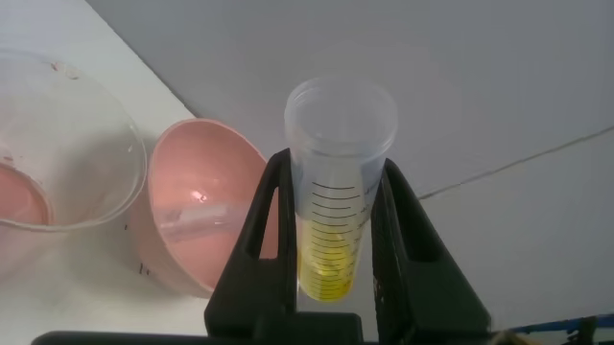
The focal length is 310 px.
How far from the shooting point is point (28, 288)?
18.2 cm

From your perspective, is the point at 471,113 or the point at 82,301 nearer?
the point at 82,301

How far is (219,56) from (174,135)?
0.125 m

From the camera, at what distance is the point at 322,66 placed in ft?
1.026

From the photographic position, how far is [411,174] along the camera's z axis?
0.382m

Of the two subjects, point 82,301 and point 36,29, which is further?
point 36,29

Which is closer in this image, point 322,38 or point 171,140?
point 171,140

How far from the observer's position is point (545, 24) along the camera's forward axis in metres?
0.269

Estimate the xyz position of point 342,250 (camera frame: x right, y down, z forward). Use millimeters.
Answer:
(15, 30, 127)

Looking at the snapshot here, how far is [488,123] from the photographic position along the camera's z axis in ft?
1.082

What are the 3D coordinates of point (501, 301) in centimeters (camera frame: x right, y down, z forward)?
(32.9, 21.0, 51.6)

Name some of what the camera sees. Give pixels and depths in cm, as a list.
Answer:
- tube [335, 230]: 11.8 cm

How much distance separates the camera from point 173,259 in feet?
0.604

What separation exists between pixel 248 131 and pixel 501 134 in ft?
0.923

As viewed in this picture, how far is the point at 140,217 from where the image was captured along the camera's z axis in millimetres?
198

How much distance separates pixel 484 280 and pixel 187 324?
17.55 inches

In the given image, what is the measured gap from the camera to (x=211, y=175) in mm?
292

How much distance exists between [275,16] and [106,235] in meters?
0.234
